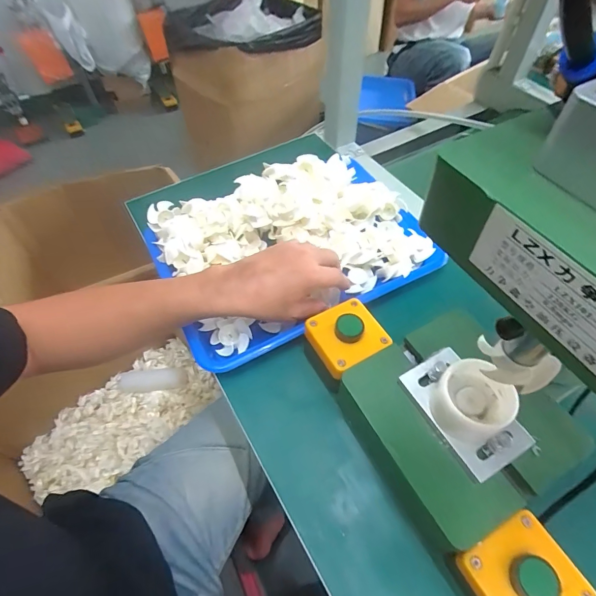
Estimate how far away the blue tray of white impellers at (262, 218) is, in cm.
47.5
